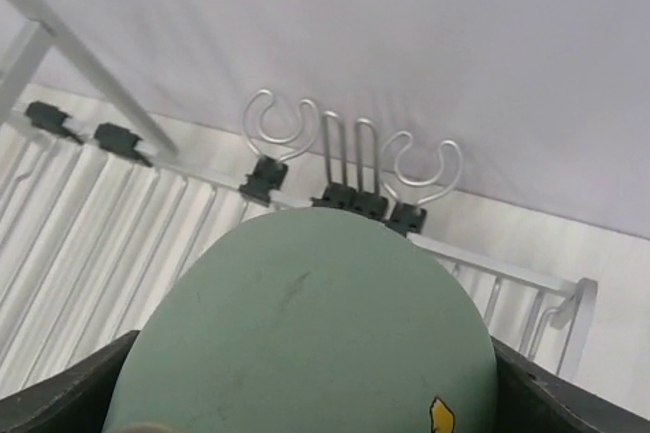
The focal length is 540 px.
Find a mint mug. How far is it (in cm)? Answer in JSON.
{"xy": [301, 409], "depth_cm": 8.4}
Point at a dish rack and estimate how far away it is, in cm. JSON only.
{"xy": [43, 226], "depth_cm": 42.5}
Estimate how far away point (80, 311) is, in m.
0.399
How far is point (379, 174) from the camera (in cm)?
30.0
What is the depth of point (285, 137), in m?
0.345
